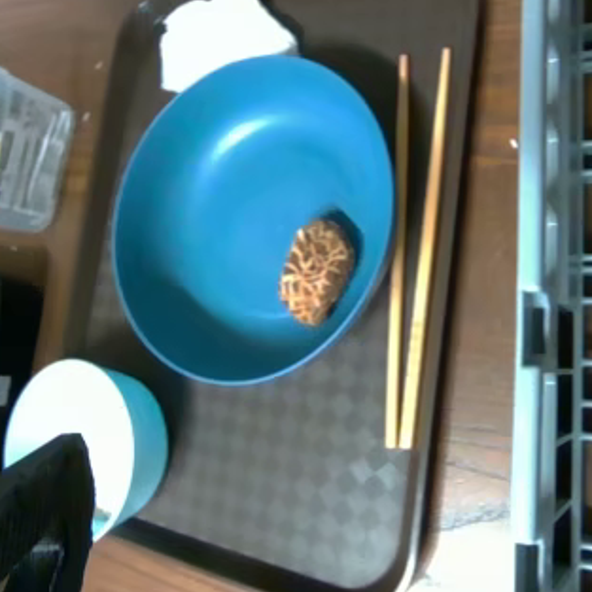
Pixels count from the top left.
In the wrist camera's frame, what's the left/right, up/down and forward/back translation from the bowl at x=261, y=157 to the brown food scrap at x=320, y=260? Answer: Right 4.4 cm; down 7.1 cm; back 5.8 cm
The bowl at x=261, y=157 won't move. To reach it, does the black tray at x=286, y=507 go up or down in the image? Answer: Up
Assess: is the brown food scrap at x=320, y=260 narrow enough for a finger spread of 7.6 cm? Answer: Yes
